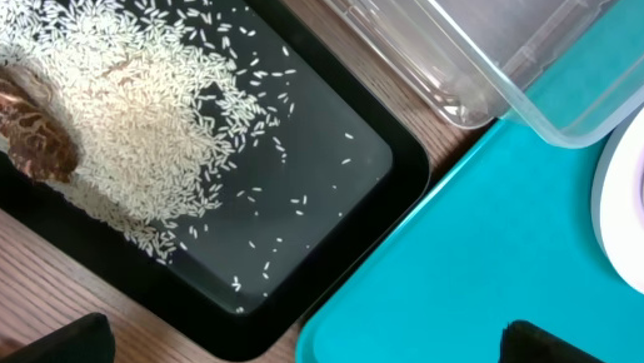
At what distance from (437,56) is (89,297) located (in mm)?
286

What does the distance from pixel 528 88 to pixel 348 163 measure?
130 millimetres

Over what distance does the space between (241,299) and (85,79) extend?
0.176 metres

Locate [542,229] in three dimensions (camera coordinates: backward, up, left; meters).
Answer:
(-0.311, -0.037, -0.167)

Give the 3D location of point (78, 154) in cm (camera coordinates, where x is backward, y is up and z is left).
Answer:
(-24.6, 1.7, 15.1)

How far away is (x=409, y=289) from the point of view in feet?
1.005

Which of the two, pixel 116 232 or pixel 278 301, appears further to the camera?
pixel 278 301

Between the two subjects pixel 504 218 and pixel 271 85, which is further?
pixel 504 218

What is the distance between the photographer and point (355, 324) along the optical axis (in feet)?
1.006

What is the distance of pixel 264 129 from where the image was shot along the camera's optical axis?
0.863 feet

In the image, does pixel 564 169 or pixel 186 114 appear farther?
pixel 564 169

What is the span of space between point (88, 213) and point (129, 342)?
10.1cm

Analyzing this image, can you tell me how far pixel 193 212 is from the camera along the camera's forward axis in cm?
26.9

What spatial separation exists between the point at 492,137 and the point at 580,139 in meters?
0.095

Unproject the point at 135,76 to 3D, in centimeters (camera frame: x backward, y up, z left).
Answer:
(-24.3, 6.3, 11.3)

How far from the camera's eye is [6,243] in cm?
25.7

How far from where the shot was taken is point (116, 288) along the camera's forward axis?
0.848ft

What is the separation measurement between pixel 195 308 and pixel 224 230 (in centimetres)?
6.1

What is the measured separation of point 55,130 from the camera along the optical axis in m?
0.232

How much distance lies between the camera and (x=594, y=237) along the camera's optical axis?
1.048 ft

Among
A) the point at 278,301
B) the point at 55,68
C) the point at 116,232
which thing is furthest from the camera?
the point at 278,301

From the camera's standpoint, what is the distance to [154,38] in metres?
0.240

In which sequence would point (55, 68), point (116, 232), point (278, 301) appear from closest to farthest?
point (55, 68) < point (116, 232) < point (278, 301)
